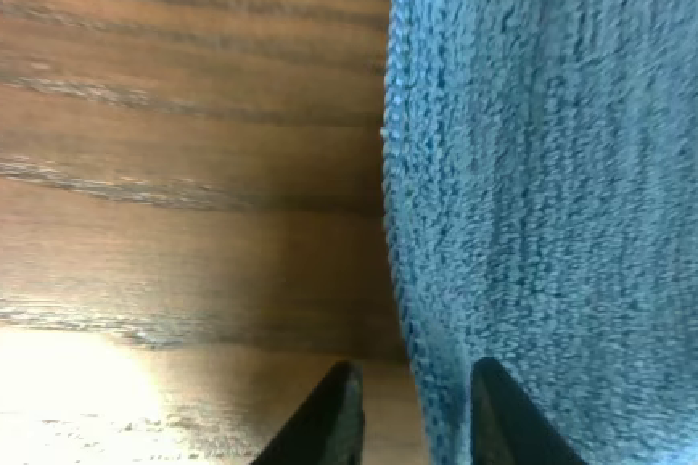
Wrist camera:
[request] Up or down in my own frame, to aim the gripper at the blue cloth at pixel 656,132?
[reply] up
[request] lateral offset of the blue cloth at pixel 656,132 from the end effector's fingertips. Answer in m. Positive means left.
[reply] -0.050
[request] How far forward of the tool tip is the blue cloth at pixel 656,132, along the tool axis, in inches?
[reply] 1.2
